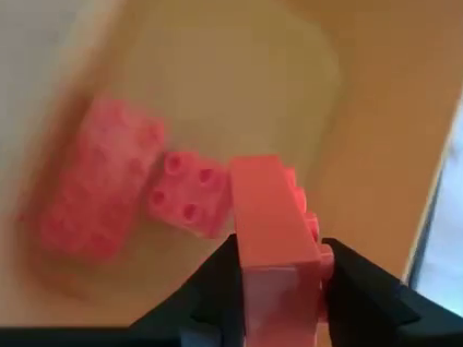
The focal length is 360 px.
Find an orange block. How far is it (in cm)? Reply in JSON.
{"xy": [268, 202], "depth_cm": 10.9}
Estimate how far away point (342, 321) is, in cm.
8.5
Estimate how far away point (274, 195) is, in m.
0.113
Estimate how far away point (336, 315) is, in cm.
8.9
